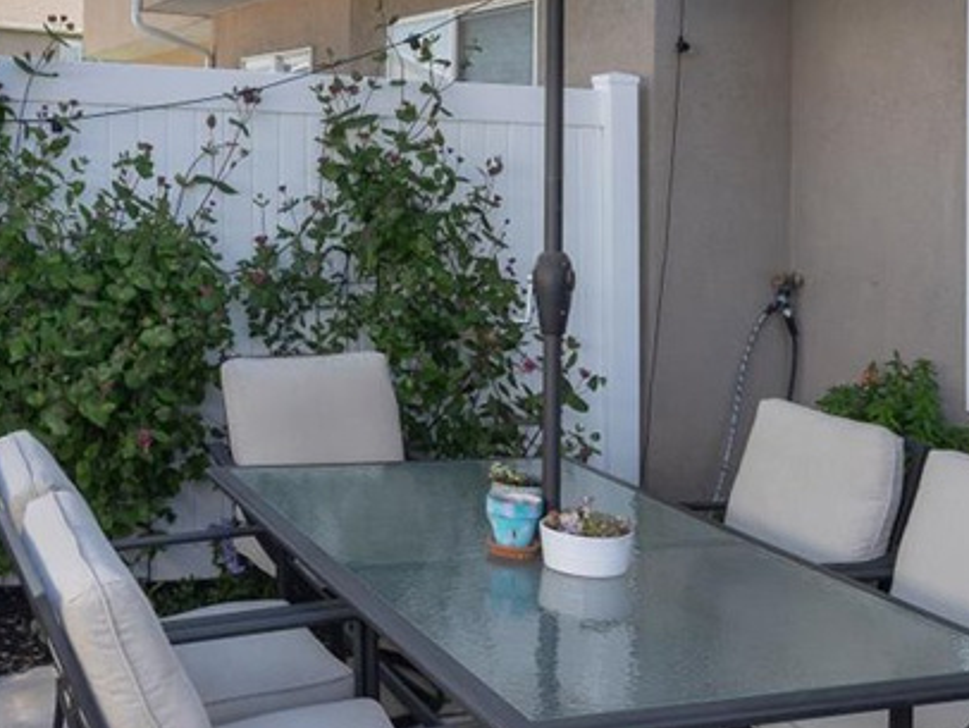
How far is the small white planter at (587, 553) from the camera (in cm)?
325.4
